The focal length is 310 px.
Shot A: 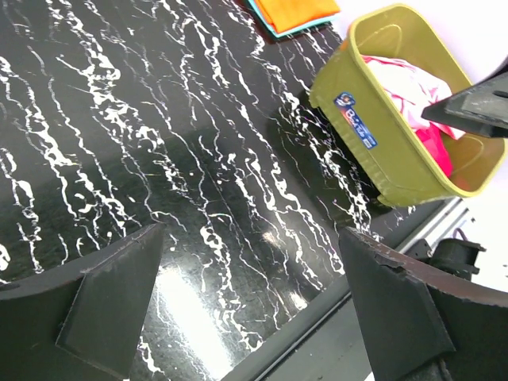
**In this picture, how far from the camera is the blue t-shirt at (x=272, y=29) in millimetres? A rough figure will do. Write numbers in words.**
Six hundred seventy-nine millimetres

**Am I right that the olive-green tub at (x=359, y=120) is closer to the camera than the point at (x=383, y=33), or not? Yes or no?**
Yes

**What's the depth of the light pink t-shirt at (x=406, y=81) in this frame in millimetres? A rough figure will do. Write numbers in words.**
Six hundred sixty-two millimetres

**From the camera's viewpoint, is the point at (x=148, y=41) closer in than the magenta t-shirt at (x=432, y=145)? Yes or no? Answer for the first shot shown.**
Yes

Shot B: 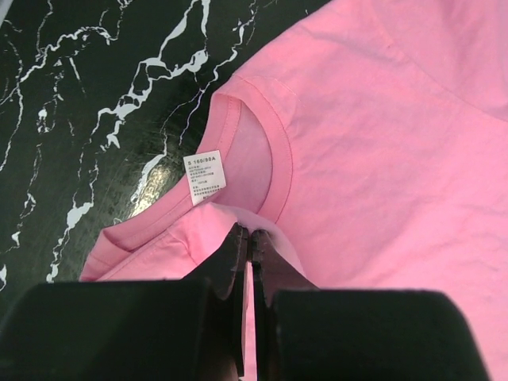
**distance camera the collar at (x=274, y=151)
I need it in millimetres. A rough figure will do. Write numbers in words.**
Two hundred sixty-five millimetres

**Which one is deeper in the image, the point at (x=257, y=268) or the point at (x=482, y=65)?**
The point at (x=482, y=65)

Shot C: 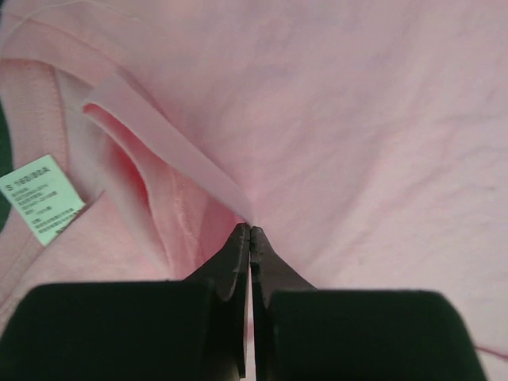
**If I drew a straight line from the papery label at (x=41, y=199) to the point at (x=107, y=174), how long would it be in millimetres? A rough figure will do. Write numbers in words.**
Thirty-eight millimetres

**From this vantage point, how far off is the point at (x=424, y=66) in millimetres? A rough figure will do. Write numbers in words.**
One hundred eighty-eight millimetres

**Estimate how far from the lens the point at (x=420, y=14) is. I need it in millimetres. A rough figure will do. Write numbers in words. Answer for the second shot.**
Two hundred sixty-five millimetres

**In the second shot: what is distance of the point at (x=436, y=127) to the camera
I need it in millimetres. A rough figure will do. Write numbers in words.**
Two hundred seventy-nine millimetres

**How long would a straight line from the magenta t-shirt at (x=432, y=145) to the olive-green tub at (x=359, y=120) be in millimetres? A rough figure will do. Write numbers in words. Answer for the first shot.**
Two hundred twenty millimetres

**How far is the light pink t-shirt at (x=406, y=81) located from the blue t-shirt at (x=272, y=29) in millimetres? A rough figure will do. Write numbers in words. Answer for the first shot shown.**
Three hundred thirteen millimetres

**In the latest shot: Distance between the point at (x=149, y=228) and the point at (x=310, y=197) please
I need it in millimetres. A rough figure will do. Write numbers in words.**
One hundred millimetres

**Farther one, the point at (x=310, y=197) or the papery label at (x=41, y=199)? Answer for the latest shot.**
The point at (x=310, y=197)

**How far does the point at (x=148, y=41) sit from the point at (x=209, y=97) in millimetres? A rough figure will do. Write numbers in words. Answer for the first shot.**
One hundred forty-seven millimetres

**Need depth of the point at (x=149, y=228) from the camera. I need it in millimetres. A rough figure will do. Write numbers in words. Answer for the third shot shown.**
One hundred seventy-three millimetres

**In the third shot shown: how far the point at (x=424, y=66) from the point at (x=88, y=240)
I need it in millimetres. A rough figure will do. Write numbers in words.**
Two hundred twenty-five millimetres

